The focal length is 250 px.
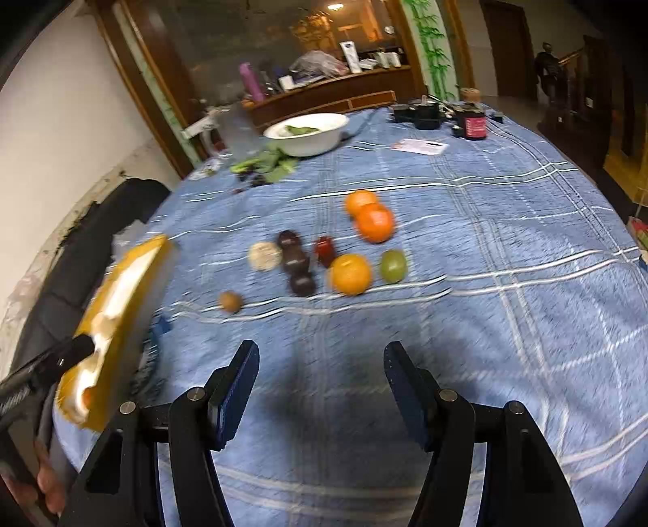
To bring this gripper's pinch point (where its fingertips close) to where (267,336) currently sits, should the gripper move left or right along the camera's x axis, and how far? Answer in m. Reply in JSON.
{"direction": "left", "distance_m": 0.044}

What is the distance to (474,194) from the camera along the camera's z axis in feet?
0.74

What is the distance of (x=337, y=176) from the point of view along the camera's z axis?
0.33 metres

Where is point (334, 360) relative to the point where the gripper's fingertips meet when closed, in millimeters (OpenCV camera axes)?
(9, 17, 31)

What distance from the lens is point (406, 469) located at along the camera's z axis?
10.1 cm

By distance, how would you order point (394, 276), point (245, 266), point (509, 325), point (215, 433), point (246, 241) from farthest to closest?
1. point (246, 241)
2. point (245, 266)
3. point (394, 276)
4. point (509, 325)
5. point (215, 433)

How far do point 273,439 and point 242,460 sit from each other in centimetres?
3.0

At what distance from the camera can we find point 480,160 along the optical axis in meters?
0.27

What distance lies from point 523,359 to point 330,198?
0.26m

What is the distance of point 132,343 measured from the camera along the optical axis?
221mm

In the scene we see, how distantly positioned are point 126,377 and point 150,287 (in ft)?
0.40

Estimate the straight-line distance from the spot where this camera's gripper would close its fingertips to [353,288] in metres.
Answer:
0.07

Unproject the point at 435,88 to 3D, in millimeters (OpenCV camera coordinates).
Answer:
(571, -939, 860)

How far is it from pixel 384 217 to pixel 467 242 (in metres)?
0.08

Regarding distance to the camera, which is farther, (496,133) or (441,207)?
(496,133)

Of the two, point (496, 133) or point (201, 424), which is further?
point (496, 133)

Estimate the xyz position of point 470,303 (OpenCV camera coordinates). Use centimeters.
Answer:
(10.9, 1.8, 15.6)

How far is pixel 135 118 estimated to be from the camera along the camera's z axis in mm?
1108

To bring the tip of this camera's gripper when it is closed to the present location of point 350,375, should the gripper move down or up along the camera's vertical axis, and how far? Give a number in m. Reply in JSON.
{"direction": "down", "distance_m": 0.024}

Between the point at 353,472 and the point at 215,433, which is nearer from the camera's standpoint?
the point at 215,433

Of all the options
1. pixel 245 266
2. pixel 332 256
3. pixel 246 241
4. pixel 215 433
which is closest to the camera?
pixel 215 433

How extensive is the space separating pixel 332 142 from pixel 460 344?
380 mm

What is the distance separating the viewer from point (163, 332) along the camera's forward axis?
23.9cm

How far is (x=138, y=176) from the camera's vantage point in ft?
4.05

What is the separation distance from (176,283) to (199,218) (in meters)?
0.14

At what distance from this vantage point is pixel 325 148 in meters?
0.39

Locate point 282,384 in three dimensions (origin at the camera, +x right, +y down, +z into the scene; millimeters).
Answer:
(-26, 74, 161)
